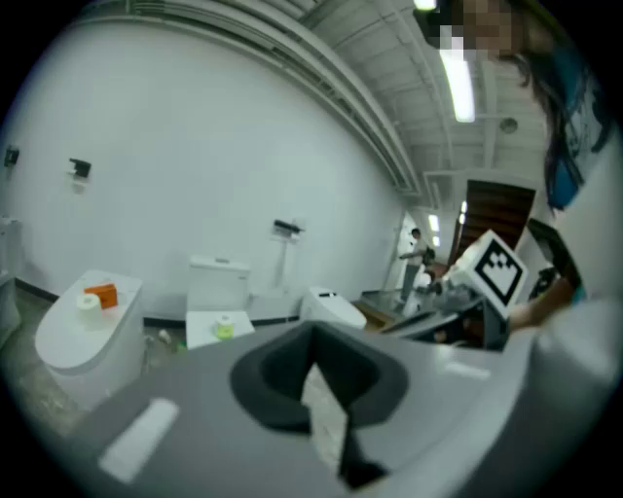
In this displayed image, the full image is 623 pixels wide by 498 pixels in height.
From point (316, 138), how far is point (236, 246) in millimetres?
1349

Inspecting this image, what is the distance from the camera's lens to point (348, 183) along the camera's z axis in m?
1.752

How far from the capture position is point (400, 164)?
75.80 inches

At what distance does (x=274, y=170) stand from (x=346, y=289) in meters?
1.879

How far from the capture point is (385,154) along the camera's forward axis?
6.276 feet

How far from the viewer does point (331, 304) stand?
1.328 metres

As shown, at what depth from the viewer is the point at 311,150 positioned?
1.333 meters

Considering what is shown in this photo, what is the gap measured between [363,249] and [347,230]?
1.872 ft

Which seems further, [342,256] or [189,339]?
[342,256]

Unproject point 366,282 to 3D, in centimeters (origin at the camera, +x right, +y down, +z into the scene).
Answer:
(99.5, 62.8, 258.8)

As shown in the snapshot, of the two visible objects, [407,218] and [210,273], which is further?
[407,218]

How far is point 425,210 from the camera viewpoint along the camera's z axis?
3.055m

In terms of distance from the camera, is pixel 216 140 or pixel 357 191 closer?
pixel 216 140

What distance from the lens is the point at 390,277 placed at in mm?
3295

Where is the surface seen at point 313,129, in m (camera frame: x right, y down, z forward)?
(0.013, -1.252, 1.293)

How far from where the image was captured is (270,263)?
134.3 centimetres

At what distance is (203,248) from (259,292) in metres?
0.638
